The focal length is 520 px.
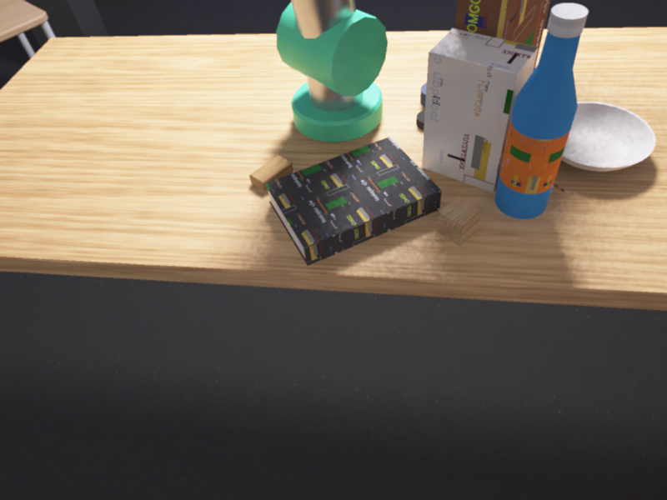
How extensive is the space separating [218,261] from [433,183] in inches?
10.62

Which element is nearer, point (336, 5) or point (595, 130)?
point (336, 5)

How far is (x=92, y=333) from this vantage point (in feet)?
5.078

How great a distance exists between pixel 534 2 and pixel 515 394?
0.982m

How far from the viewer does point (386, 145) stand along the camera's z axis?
2.198 ft

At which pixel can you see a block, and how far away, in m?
(271, 172), 0.679 m

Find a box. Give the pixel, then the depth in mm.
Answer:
(472,104), 572 mm

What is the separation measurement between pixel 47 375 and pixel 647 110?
155.1cm

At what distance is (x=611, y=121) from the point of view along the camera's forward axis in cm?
68.6

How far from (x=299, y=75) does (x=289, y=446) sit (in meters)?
0.881

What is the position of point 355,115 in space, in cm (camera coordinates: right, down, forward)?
(3.0, -18.5, 71.2)

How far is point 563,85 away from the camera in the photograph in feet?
1.601

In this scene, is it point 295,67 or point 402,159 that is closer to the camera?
point 402,159

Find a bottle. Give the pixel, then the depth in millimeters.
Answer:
(542, 119), 506 millimeters

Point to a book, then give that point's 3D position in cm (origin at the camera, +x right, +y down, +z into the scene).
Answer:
(352, 199), at (2.2, -5.9, 61.0)

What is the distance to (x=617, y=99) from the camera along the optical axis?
0.742 m

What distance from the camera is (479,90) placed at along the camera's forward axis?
0.555 metres

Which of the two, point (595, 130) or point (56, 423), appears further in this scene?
point (56, 423)

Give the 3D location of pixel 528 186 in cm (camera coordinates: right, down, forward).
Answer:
(21.4, -7.0, 57.0)

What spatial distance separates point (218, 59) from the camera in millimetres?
916

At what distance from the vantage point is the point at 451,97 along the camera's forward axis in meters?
0.582
